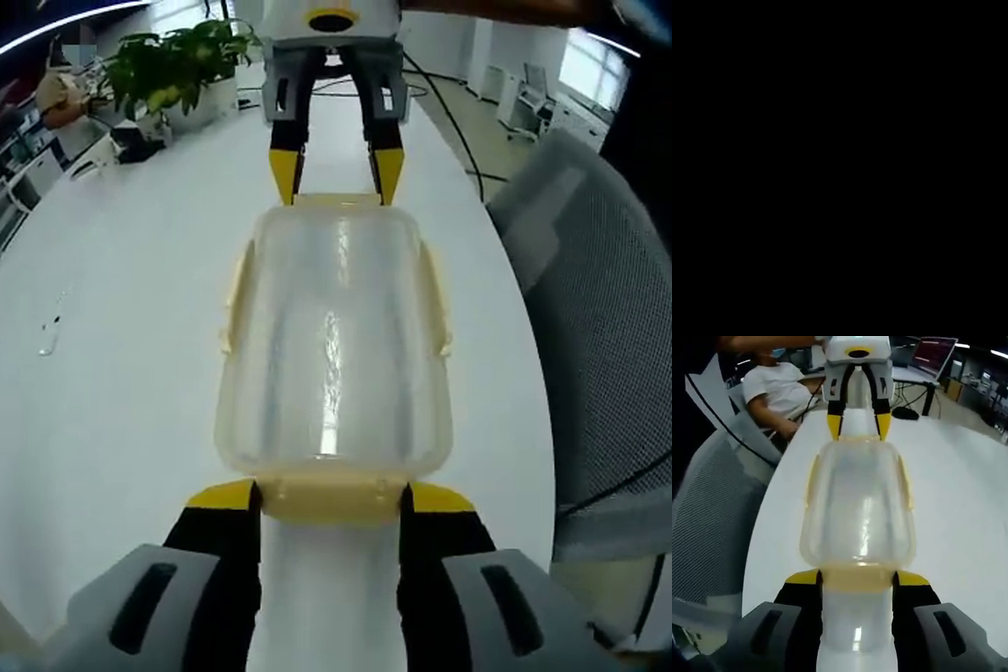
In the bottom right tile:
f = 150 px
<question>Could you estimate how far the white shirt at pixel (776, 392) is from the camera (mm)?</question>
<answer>603mm</answer>
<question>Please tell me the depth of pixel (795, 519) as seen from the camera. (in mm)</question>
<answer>252mm</answer>
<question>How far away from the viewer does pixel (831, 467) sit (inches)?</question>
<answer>7.4in</answer>
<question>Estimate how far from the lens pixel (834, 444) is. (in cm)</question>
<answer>21.0cm</answer>
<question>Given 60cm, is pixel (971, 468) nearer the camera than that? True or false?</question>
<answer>true</answer>
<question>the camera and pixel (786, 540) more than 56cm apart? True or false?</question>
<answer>false</answer>
